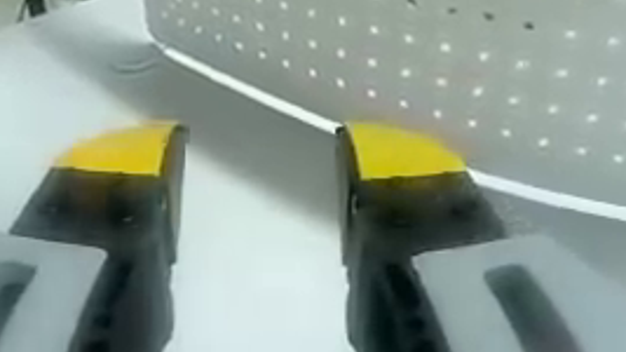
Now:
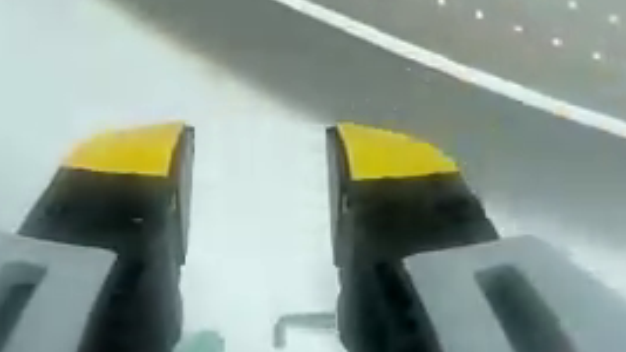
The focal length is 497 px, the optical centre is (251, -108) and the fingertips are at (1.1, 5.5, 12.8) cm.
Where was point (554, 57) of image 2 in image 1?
[581, 164]
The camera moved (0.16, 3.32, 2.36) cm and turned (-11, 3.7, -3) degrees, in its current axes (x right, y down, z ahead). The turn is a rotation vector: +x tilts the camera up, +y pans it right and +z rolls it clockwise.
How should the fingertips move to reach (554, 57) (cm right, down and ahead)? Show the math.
In image 1: (581, 164)
Lens distortion: too large to triangulate
Depth ≈ 23.6 cm
Right of the camera ≈ 17.4 cm
Down from the camera ≈ 9.5 cm
Offset = (right, down, depth) - fingertips = (17.4, 9.5, 23.6) - (1.1, 5.5, 12.8) = (16.3, 4.0, 10.8) cm
Between the fingers? no
